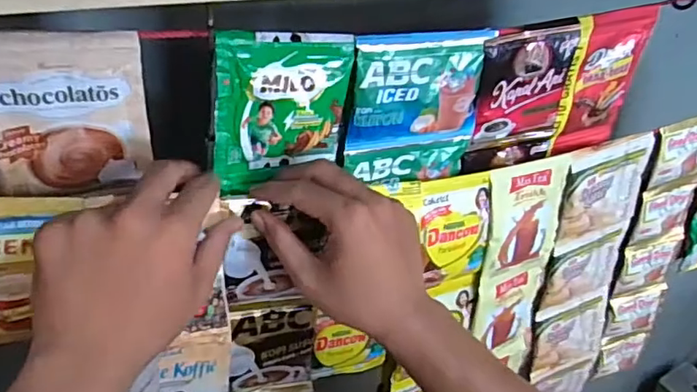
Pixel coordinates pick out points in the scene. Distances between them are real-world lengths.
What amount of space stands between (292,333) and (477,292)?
0.630 feet

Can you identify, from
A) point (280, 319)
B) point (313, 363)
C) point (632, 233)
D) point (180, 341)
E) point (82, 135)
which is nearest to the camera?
point (82, 135)

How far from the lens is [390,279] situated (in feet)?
1.204

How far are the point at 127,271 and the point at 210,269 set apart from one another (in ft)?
0.222

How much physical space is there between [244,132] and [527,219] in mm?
287

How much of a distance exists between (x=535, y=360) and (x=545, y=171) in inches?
11.45

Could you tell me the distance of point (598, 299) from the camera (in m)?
0.688

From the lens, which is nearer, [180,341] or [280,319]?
[180,341]

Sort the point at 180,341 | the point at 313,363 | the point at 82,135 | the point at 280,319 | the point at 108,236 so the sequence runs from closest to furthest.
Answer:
the point at 108,236 < the point at 82,135 < the point at 180,341 < the point at 280,319 < the point at 313,363

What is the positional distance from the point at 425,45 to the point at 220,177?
0.177 metres

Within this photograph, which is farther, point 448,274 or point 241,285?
point 448,274

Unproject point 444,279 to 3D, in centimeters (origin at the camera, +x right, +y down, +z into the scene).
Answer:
(9.1, 7.9, 52.5)

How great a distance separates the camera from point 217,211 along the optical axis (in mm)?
398

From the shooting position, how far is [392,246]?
372 mm

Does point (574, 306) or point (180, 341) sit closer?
point (180, 341)

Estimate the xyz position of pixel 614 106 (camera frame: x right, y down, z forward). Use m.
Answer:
(0.254, -0.085, 0.521)

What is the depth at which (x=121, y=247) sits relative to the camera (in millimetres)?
300

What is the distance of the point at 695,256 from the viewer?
2.300ft

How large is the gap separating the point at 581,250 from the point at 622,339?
0.221 metres

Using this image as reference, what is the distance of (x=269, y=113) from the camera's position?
38.9cm

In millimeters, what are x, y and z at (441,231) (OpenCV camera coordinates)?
(84, 32, 495)

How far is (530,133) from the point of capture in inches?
19.70

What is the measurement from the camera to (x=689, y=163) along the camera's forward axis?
1.974ft
